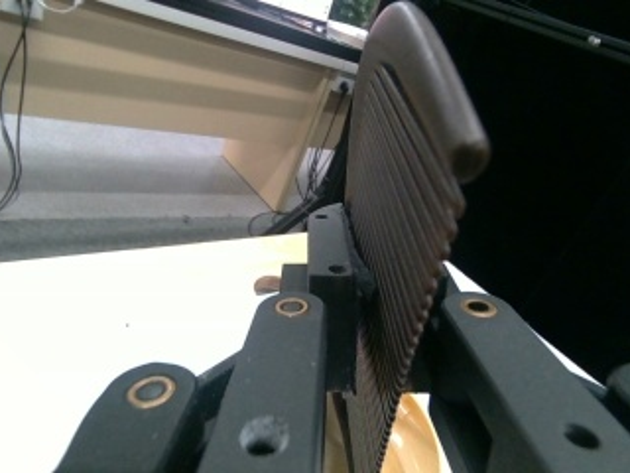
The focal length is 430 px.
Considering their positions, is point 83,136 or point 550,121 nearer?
point 550,121

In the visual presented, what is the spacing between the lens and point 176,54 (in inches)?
52.87

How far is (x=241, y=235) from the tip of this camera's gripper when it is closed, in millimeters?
1623

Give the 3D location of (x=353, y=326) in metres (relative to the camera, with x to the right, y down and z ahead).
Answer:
(0.008, 0.019, 0.091)

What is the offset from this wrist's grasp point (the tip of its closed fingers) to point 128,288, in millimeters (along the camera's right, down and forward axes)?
(-156, 39, 222)

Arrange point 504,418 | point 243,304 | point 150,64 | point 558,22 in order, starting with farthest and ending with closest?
1. point 150,64
2. point 558,22
3. point 243,304
4. point 504,418

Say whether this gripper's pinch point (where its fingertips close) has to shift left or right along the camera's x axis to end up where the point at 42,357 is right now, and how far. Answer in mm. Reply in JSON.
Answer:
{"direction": "left", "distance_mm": 168}

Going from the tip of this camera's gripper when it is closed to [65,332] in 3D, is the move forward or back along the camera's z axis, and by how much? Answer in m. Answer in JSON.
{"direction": "forward", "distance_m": 0.155}

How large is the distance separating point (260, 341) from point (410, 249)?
2.8 centimetres

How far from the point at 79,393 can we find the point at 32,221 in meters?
1.39

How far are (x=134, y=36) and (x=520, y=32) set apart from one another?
107.2cm

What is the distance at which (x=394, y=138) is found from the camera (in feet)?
0.25

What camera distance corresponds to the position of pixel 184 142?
2.25m

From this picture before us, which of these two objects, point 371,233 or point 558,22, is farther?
point 558,22

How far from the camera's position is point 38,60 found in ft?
3.76

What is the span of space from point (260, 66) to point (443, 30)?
63.6 cm

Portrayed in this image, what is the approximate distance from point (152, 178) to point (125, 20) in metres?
0.76

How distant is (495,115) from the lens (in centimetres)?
116.3

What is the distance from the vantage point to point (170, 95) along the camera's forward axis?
4.630 ft

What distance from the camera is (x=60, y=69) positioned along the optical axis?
118.6 cm

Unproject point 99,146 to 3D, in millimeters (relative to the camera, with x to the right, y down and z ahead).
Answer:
(-970, -404, 1914)

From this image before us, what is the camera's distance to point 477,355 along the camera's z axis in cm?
6.4

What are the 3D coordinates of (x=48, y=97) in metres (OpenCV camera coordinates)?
(-0.761, -0.396, 1.210)

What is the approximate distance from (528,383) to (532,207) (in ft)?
3.91

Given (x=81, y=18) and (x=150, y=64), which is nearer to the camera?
(x=81, y=18)

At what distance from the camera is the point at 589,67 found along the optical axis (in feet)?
3.24

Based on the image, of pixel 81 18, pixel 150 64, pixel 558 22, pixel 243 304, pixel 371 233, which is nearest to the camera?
pixel 371 233
